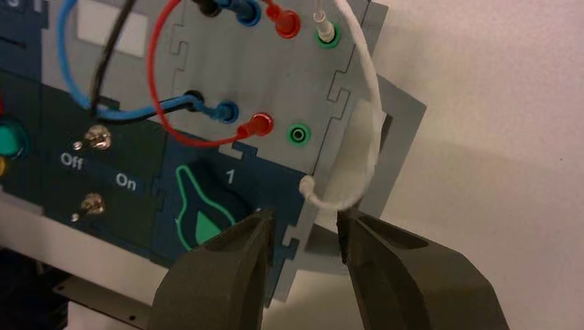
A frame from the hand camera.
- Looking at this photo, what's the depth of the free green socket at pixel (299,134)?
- 17 cm.
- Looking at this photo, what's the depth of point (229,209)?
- 18 cm.
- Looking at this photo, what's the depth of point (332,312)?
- 31 cm.
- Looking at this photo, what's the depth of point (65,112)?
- 20 cm.
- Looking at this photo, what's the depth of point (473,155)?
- 24 cm.
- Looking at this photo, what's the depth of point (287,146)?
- 18 cm.
